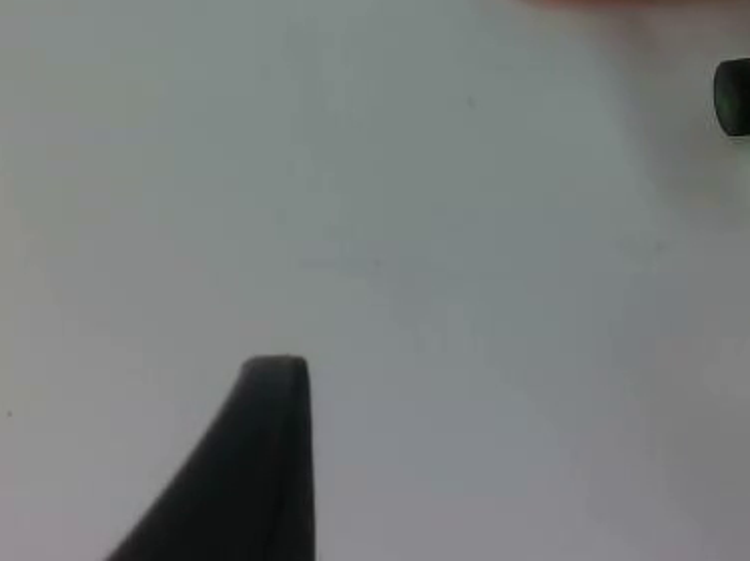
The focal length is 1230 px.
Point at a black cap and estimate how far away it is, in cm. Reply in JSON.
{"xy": [746, 85], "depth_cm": 45.6}
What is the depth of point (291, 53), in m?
0.530
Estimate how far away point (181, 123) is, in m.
0.508
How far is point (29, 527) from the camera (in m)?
0.404
